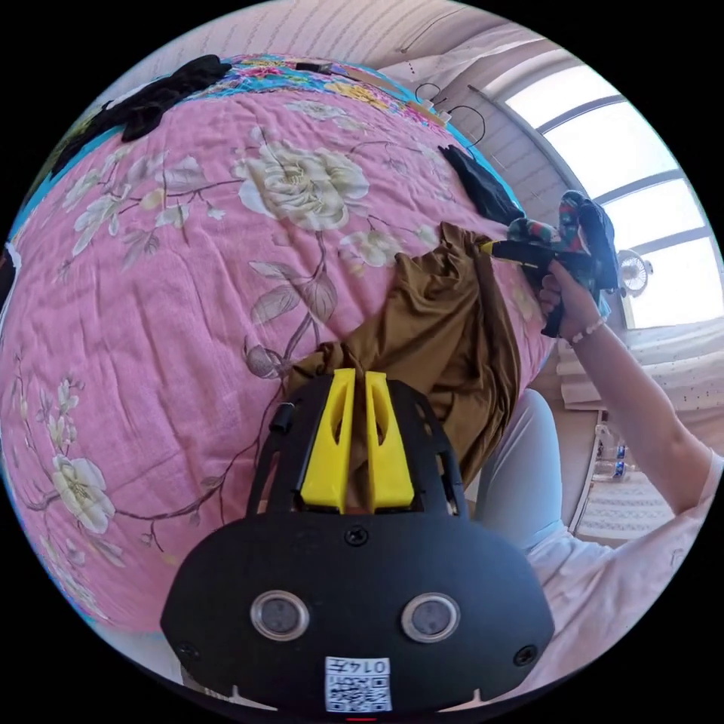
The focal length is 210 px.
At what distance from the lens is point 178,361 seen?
12.6 cm

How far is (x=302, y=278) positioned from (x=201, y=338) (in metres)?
0.103

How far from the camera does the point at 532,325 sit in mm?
400

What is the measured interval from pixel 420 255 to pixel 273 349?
0.696 ft

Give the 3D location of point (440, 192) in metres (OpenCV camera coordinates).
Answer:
(0.149, -0.349, 0.317)

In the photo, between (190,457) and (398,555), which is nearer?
(398,555)

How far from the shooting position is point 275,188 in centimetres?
17.6

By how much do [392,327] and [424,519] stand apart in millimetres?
177

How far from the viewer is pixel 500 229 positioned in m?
0.408

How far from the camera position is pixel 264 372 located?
6.16 inches

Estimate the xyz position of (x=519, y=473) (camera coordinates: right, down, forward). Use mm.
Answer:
(314, 213, 332)

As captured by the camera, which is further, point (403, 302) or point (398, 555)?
point (403, 302)

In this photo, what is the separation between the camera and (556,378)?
1.173 metres

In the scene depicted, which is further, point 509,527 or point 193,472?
point 509,527

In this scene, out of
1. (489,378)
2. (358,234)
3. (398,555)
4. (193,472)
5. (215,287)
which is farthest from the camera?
(489,378)

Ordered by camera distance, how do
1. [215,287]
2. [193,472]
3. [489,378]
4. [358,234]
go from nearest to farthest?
1. [193,472]
2. [215,287]
3. [358,234]
4. [489,378]

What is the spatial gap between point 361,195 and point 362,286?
0.149 m

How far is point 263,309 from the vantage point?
162 mm

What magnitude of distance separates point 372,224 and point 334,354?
17.7 centimetres

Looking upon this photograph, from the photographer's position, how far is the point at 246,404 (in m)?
0.147

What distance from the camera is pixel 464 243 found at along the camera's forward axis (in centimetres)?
27.8

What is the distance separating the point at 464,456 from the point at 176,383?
315 millimetres

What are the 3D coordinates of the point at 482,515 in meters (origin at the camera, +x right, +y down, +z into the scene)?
(0.244, 0.306, 0.342)
